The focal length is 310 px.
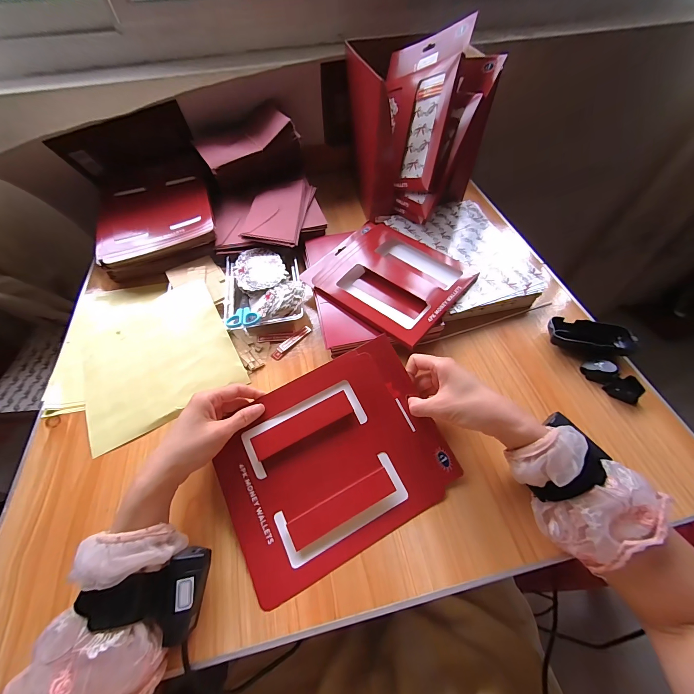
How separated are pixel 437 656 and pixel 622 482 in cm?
33.0

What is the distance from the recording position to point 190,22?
0.600 metres

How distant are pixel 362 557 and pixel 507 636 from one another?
0.283 meters

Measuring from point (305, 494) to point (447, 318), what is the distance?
0.323 m

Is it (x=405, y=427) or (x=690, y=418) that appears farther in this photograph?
(x=690, y=418)

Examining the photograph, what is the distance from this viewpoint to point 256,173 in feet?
2.034

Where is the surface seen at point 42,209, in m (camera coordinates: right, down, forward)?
(-0.737, -0.333, 0.742)

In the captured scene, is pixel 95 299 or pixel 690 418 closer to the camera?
pixel 95 299

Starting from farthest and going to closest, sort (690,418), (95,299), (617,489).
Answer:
(690,418) → (95,299) → (617,489)

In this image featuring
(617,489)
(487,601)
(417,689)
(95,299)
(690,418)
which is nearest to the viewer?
(617,489)

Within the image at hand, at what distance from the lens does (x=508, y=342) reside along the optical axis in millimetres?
480

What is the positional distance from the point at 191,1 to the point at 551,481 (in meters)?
0.973

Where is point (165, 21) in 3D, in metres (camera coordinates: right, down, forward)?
(-0.343, -0.614, 0.579)

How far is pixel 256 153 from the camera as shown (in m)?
0.596

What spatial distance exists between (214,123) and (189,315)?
42.0 centimetres

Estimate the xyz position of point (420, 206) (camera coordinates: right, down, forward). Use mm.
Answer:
(135, -260, 566)

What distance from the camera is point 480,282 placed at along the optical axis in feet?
1.672

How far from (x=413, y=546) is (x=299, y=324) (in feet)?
1.139

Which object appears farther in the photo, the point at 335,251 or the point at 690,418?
the point at 690,418

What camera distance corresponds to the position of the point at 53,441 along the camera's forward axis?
1.342 ft

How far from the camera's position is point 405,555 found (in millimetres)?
329

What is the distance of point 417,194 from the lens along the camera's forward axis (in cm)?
55.6

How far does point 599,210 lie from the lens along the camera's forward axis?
111.6 centimetres
